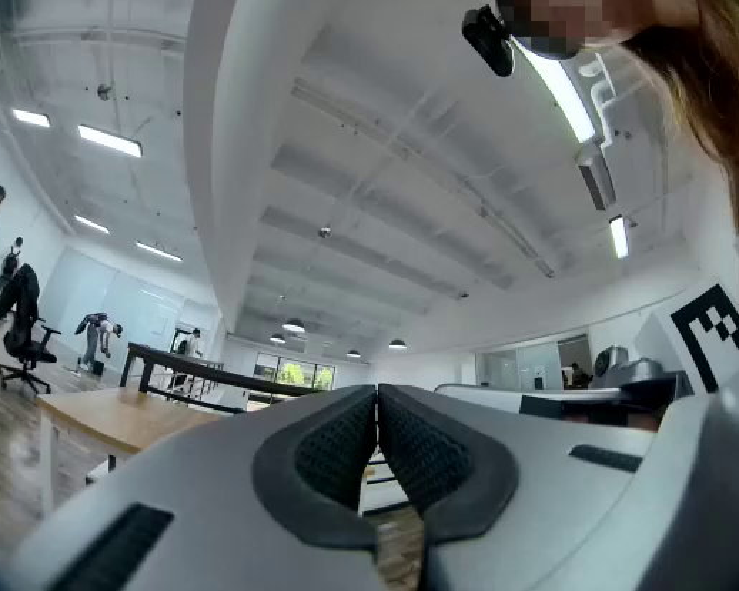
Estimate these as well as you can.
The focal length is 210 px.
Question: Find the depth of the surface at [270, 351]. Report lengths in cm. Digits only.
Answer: 747.6

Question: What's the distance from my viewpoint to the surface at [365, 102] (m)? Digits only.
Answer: 1.820

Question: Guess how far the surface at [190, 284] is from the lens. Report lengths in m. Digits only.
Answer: 5.194

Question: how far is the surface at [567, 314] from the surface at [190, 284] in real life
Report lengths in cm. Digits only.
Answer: 1014.6

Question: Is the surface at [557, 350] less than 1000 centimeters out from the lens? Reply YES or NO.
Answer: YES.

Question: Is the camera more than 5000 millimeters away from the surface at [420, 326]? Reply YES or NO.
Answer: YES.

